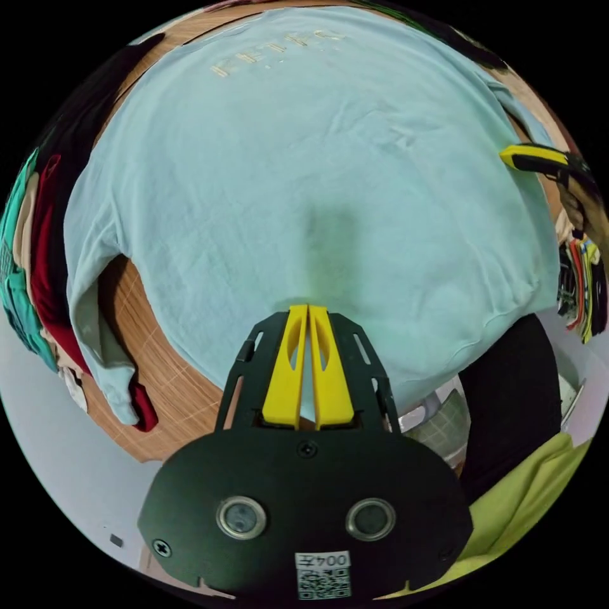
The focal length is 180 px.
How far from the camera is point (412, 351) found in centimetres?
17.6

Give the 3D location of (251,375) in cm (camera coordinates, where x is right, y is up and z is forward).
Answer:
(-2.5, -2.9, 7.5)

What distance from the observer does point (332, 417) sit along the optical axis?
6.1 centimetres

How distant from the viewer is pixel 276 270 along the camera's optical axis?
0.528ft

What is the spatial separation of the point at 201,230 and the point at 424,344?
0.868 feet

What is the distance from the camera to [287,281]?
164mm

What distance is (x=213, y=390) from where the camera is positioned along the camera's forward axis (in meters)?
0.24

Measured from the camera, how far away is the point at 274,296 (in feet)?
0.55

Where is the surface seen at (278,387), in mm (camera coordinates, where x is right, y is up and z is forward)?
(-12, -32, 71)

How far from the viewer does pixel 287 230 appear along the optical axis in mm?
148

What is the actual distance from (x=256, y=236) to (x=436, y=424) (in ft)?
2.32

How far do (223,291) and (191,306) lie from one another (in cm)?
4.6

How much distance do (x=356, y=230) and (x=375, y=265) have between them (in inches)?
1.41

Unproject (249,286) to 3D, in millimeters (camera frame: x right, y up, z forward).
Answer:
(-55, 23, 166)

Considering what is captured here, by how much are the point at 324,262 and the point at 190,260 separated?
0.14m

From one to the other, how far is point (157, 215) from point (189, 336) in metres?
0.14

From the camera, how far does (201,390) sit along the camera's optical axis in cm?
24.1

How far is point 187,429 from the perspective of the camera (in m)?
0.28
